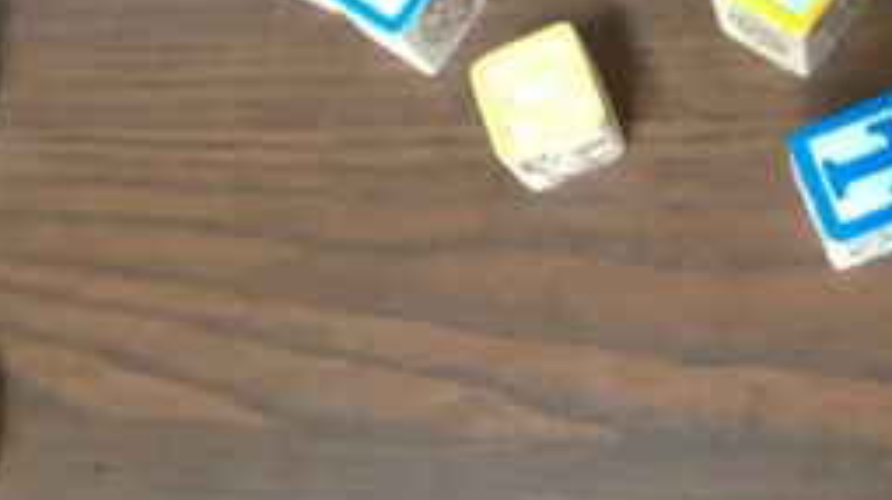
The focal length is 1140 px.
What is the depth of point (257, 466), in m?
0.333
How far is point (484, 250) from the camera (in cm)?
32.4
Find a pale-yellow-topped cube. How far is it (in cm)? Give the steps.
Position in the image: (550, 103)
Endpoints: (515, 39), (573, 178)
Size in the image = sqrt((573 - 515)**2 + (178 - 39)**2) = 151 px
True size ~ 4.0 cm
Depth = focal length * true size / size in the image = 1140 * 4.0 / 151 = 30.2 cm
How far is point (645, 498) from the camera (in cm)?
30.0
